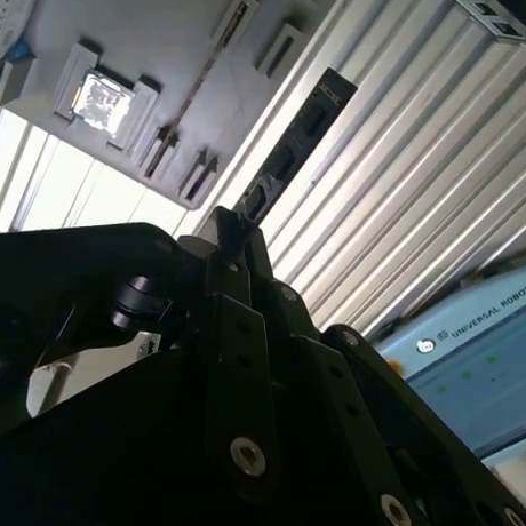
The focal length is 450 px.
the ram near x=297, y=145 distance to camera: 13 centimetres
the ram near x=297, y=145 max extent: 5 centimetres
